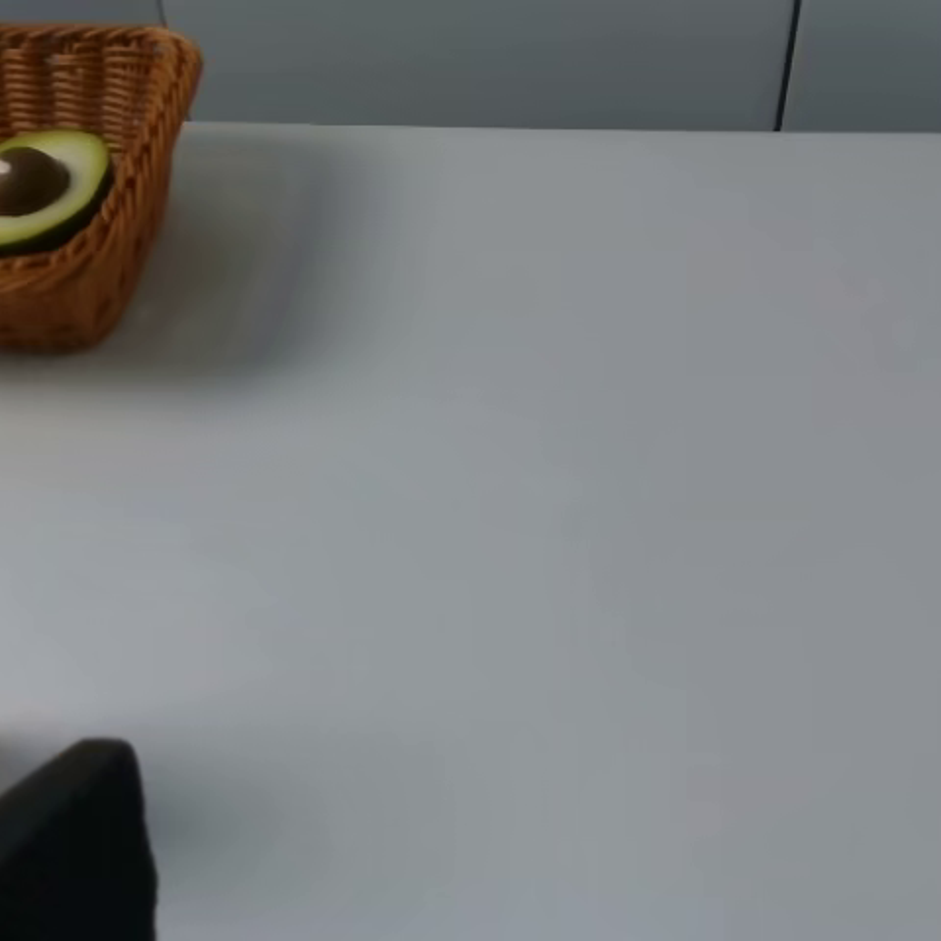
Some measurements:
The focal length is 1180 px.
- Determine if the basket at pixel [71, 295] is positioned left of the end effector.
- Yes
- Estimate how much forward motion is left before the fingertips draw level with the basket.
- 37.8 cm
